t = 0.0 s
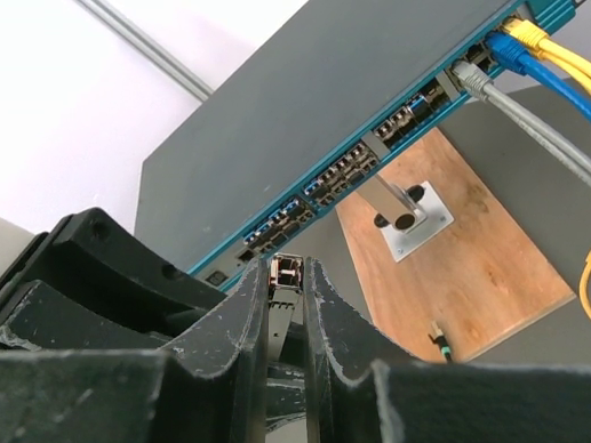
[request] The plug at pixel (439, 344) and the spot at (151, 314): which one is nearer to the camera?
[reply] The spot at (151, 314)
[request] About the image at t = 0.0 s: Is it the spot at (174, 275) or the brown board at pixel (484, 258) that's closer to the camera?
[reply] The spot at (174, 275)
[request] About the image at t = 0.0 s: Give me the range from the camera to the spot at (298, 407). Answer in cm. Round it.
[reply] 18 centimetres
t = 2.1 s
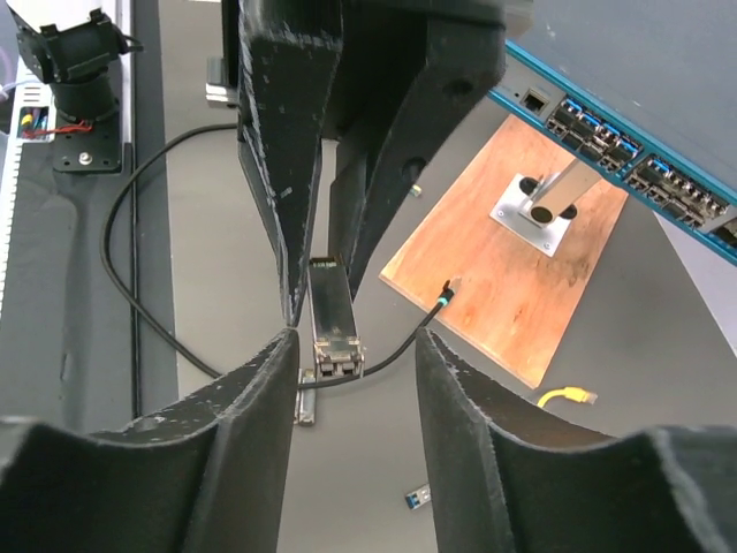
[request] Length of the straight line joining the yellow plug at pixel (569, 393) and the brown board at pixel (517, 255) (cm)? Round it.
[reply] 18 centimetres
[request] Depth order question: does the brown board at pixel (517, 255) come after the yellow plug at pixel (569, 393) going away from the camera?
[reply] Yep
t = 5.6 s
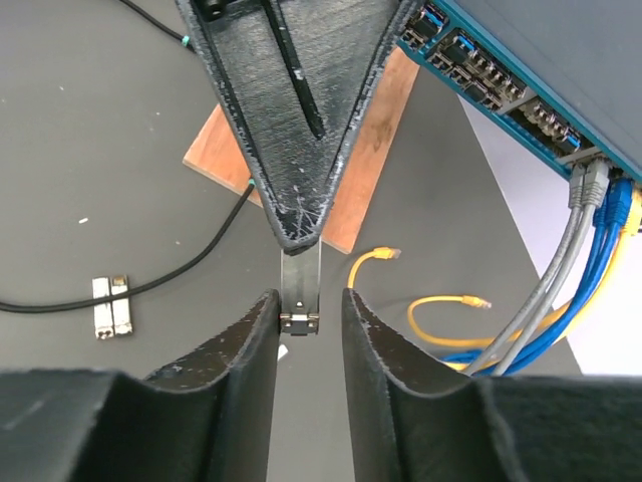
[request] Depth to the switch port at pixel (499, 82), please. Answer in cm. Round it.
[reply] 23 centimetres
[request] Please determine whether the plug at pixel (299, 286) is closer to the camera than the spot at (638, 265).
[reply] Yep
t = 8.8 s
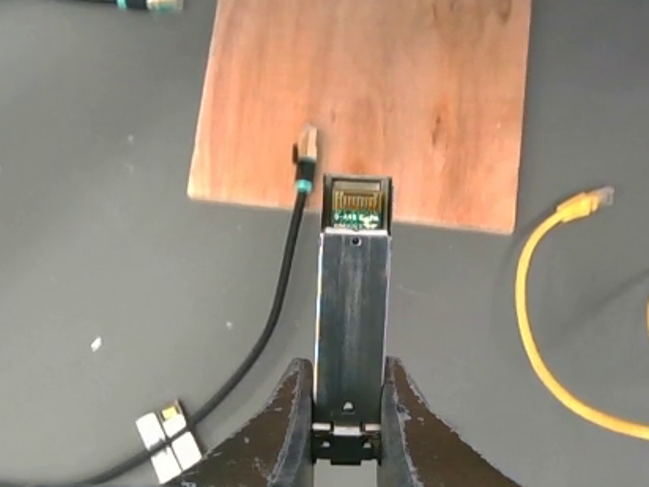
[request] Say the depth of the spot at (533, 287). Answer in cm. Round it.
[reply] 41 centimetres
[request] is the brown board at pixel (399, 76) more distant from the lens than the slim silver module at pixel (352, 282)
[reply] Yep
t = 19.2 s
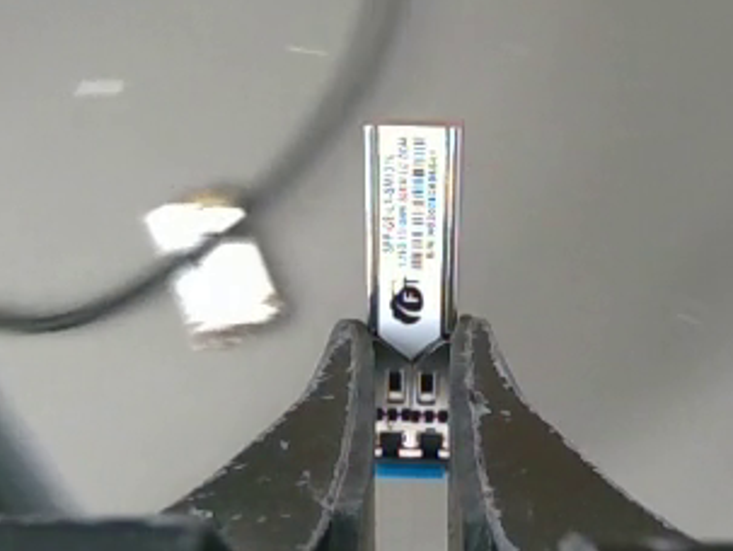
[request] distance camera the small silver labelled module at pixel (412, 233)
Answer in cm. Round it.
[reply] 13 centimetres
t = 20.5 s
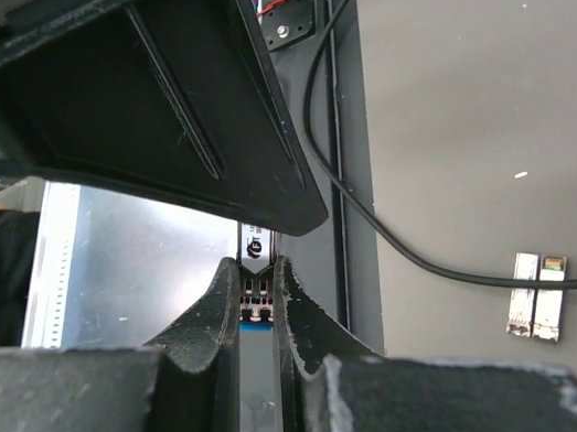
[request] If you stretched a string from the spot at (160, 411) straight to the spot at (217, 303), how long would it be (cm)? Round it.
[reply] 6 centimetres
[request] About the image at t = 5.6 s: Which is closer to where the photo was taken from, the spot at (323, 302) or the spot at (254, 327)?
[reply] The spot at (254, 327)
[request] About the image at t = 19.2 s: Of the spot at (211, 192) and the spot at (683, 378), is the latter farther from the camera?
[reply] Nope
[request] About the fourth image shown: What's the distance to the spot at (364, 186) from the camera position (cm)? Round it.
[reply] 12 centimetres
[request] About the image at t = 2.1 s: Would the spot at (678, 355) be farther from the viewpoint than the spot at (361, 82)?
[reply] Yep
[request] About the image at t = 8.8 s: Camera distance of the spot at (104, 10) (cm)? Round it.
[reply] 46 centimetres
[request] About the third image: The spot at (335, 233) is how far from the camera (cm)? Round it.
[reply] 48 centimetres
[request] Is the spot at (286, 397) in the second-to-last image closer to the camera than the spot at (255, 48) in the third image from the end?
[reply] Yep
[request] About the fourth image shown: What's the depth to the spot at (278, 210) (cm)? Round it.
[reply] 43 centimetres
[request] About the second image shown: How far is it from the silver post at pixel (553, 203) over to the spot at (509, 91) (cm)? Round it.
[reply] 26 centimetres
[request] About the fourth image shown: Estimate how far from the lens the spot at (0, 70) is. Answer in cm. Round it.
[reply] 46 centimetres
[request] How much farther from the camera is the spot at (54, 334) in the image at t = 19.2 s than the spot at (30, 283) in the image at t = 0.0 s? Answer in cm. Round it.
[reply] 25 centimetres
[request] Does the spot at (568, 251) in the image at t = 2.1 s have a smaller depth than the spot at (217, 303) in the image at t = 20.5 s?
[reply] Nope
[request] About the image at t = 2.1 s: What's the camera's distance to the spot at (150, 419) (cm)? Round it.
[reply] 8 centimetres
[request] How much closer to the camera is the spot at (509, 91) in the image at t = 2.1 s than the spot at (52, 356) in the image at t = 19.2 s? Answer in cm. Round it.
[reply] 9 centimetres
